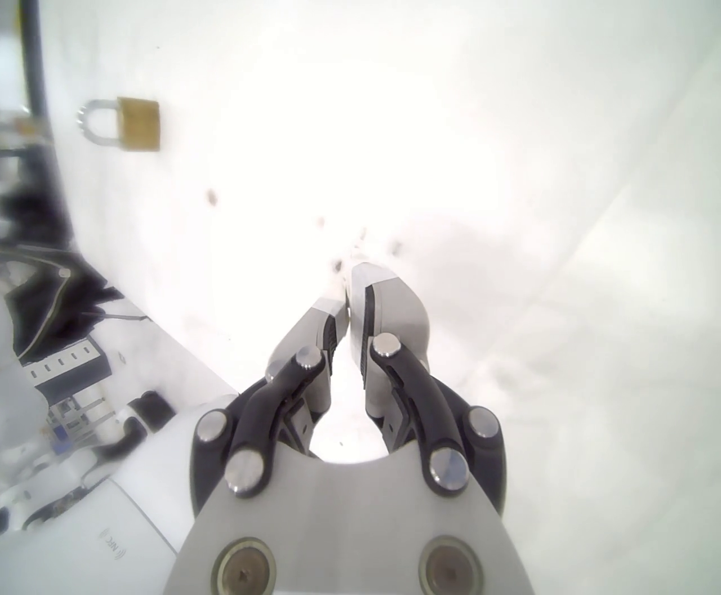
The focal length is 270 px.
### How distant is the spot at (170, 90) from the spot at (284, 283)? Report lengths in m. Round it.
~0.20 m

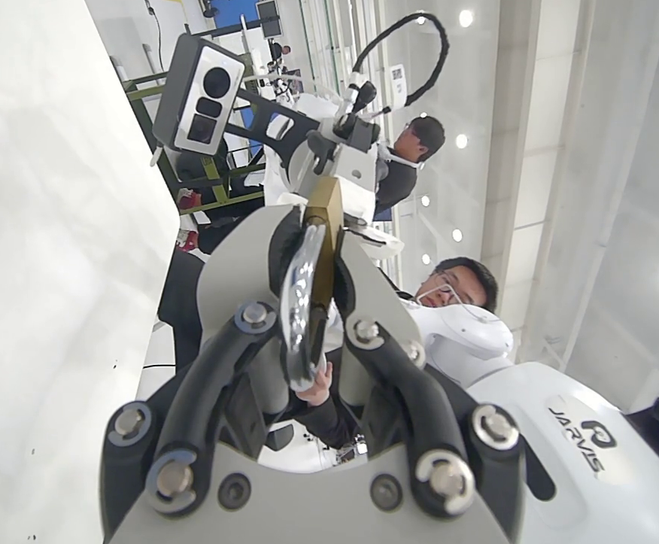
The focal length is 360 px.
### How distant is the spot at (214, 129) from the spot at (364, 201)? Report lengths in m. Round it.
~0.12 m

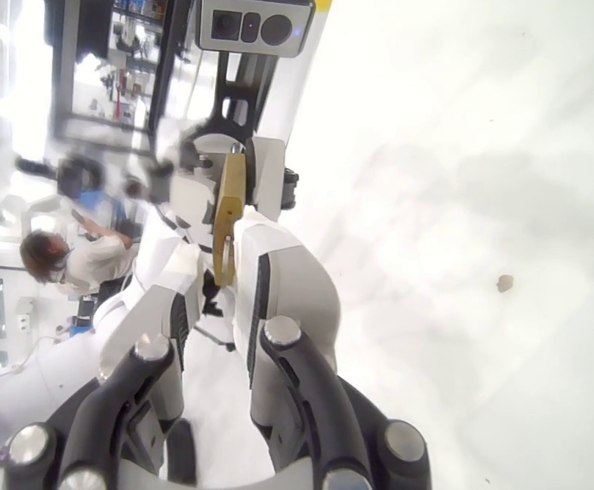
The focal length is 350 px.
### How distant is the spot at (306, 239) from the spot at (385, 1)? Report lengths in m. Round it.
~0.32 m

